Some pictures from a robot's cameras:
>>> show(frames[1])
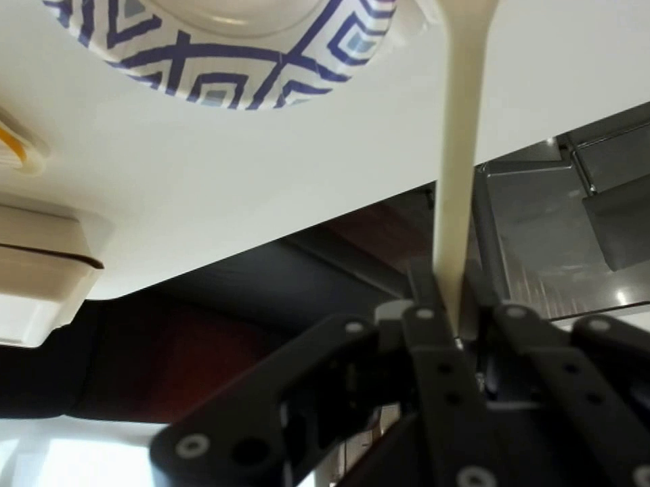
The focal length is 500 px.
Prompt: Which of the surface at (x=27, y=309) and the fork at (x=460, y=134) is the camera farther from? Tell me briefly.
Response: Looks like the surface at (x=27, y=309).

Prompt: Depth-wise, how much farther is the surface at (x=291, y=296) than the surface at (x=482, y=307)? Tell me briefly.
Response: Roughly 134.9 cm.

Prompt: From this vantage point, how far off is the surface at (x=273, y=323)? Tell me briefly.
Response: 172.2 cm or so.

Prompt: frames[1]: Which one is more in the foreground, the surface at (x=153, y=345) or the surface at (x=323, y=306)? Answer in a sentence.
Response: It's the surface at (x=153, y=345).

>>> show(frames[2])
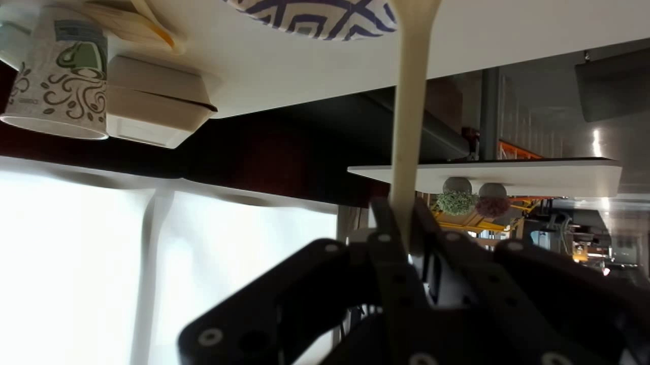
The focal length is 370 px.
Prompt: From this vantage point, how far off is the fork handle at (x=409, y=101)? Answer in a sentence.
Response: It's roughly 13.9 cm from the lens.

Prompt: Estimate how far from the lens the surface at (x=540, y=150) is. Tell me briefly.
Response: Approximately 368.0 cm.

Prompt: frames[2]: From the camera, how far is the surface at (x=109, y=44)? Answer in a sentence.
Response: It's about 43.0 cm away.

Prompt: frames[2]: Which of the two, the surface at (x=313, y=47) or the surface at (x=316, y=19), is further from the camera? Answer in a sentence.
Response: The surface at (x=313, y=47) lies farther out.

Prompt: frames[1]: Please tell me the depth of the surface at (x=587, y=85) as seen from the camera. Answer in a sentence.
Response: That's 31.1 cm.

